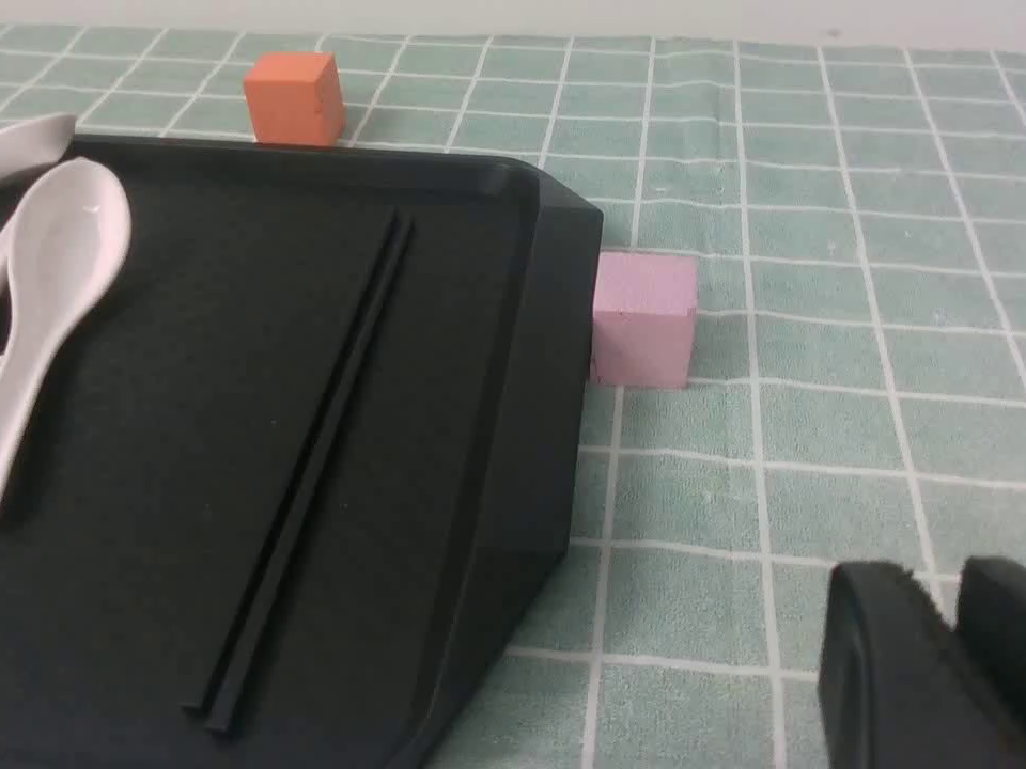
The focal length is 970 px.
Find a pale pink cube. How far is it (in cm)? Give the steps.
Position in the image: (644, 318)
Edge pixels: (639, 386), (648, 253)
Size in the image = √((648 − 639)² + (386 − 253)²) = 133 px
Real size ≈ 4.6 cm
Distance from the camera = focal length × real size / size in the image = 970 × 4.6 / 133 = 33.5 cm
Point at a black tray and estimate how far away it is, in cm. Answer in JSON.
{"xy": [155, 426], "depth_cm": 31.9}
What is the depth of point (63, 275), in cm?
35.3
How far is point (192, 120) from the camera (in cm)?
48.6
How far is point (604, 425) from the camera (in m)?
0.321
